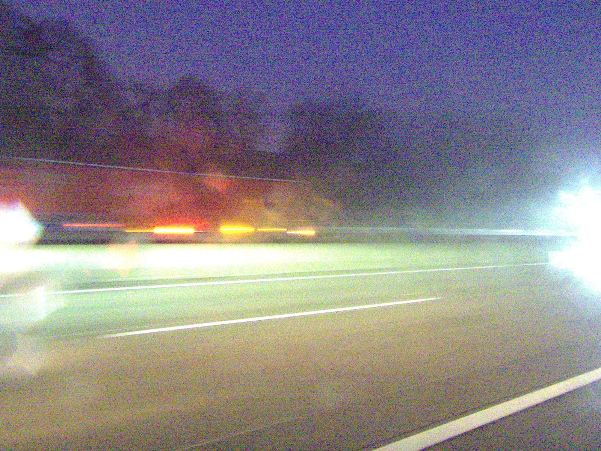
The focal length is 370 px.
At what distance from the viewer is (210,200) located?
2502cm

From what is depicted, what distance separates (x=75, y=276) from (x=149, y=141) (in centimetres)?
4554

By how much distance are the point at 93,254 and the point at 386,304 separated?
291 inches

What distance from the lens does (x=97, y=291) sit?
7.75 meters

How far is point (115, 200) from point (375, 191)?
39.7m

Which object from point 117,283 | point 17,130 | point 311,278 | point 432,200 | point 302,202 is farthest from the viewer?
point 432,200

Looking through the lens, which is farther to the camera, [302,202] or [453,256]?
[302,202]

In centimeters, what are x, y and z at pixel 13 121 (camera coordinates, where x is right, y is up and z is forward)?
(-3313, 1156, 4348)

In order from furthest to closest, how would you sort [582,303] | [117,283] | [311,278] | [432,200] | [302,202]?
1. [432,200]
2. [302,202]
3. [311,278]
4. [117,283]
5. [582,303]

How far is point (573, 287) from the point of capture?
9.49m

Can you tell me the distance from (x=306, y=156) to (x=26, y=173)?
46.8m

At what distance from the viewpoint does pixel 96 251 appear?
9630 millimetres

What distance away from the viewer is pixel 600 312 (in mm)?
6590

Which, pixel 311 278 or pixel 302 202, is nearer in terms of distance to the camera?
pixel 311 278

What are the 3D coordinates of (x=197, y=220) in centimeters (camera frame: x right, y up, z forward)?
(-632, 28, 2279)

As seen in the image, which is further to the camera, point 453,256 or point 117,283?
point 453,256

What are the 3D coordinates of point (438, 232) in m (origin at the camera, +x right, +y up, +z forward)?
(6.94, -0.34, 18.38)

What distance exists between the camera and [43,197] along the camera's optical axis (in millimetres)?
19069

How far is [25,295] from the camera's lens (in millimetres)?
7364

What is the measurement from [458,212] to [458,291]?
55.4 m

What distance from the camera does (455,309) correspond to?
678 centimetres

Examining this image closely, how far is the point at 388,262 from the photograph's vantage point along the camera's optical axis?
14.2 m

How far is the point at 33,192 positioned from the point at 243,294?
661 inches
